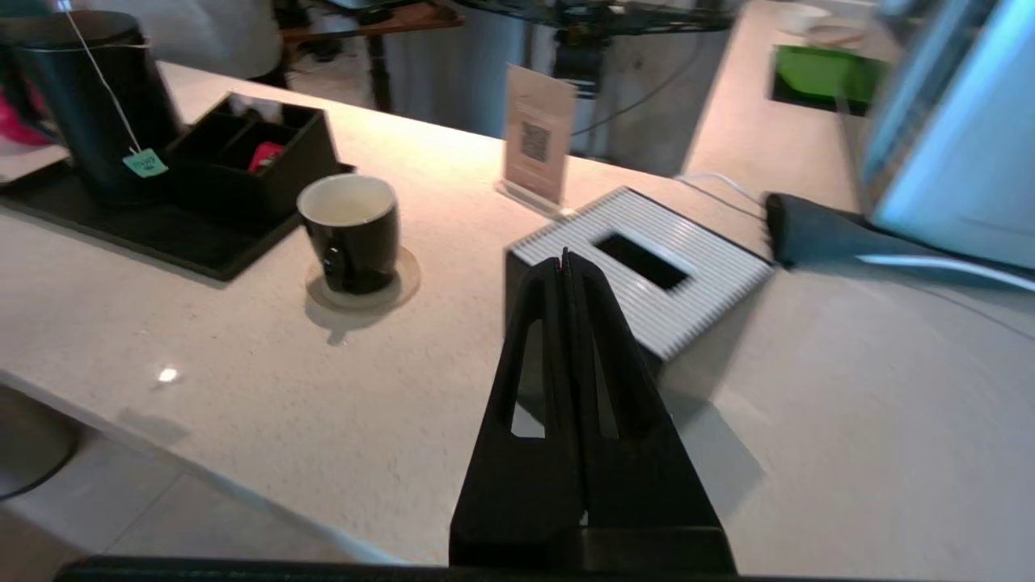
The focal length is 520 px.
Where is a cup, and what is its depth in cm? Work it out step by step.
Pixel: (346, 203)
Edge pixels: (337, 176), (379, 288)
Span in the image = √((379 - 337)² + (288 - 176)²) = 120 px
Physical span ≈ 12.0 cm
Distance = focal length · physical span / span in the image = 520 · 12.0 / 120 = 52.0 cm
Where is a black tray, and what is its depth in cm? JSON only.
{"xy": [199, 243], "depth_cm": 57.2}
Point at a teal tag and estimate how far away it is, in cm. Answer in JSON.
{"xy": [141, 162], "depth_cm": 58.5}
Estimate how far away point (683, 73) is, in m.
1.57
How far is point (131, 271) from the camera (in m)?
0.54
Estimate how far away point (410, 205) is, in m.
0.65
